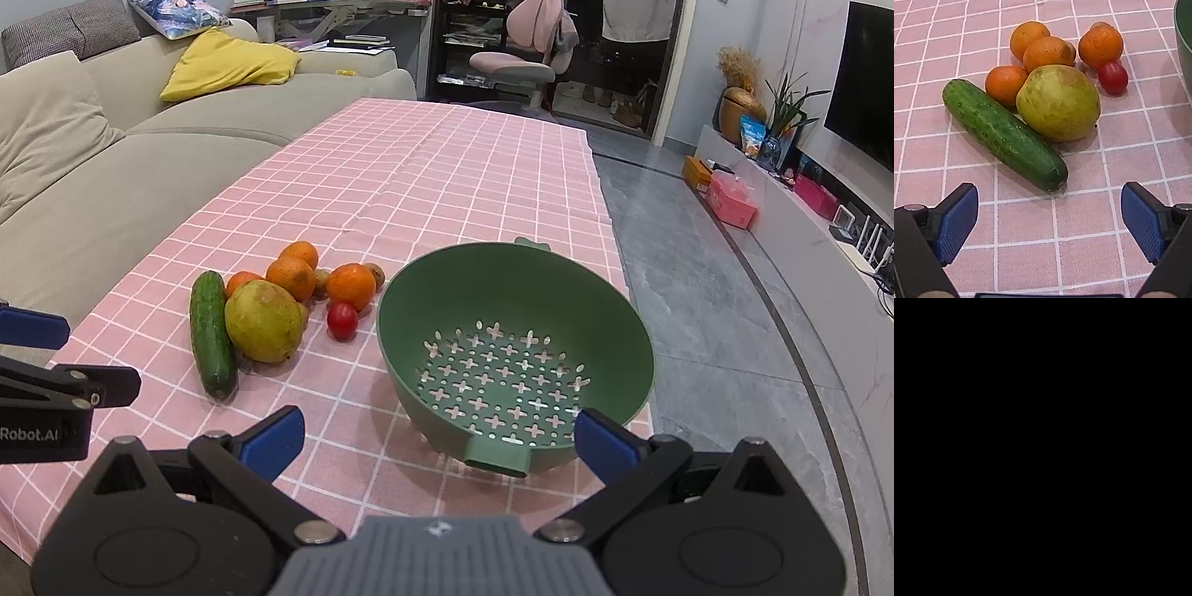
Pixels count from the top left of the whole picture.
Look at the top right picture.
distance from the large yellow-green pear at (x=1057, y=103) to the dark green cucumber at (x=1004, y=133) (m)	0.05
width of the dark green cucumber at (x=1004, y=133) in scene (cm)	3
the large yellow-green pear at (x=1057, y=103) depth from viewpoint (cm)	29
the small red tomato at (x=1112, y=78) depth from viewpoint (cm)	35
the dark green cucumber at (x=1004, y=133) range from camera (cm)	30
